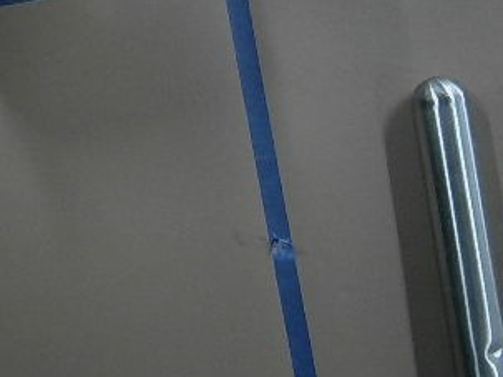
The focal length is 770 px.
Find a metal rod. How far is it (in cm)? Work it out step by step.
Location: (447, 138)
Endpoints: (451, 281), (495, 273)
Apparent span = √((495 − 451)² + (281 − 273)²) = 45 px
Actual span ≈ 1.9 cm
Distance from the camera = focal length × actual span / apparent span = 770 × 1.9 / 45 = 32.5 cm
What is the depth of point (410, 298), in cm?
34.7
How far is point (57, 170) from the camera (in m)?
0.345
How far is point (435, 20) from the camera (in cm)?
34.6
